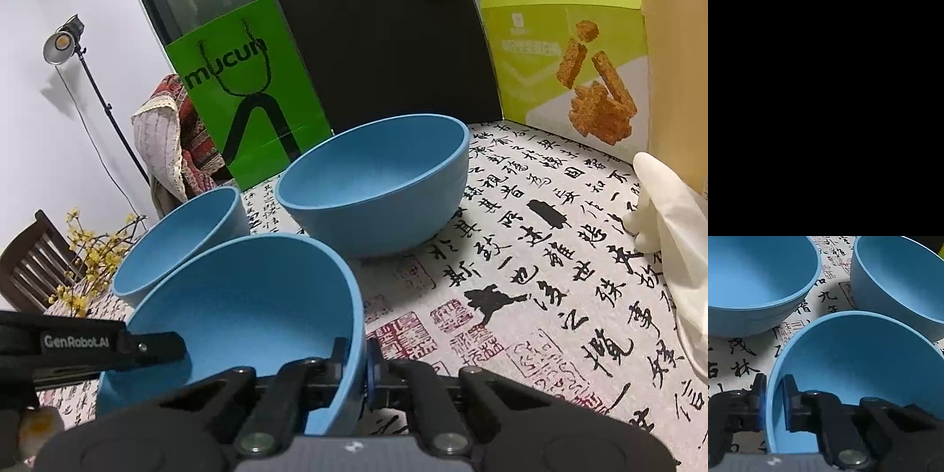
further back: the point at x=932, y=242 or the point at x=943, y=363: The point at x=932, y=242.
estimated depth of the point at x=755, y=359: 23.6 cm.
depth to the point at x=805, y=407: 10.8 cm.
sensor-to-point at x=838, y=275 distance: 34.8 cm.
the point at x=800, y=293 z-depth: 19.1 cm.
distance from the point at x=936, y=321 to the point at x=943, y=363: 4.8 cm.
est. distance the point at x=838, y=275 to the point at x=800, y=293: 17.2 cm.
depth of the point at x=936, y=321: 22.7 cm.
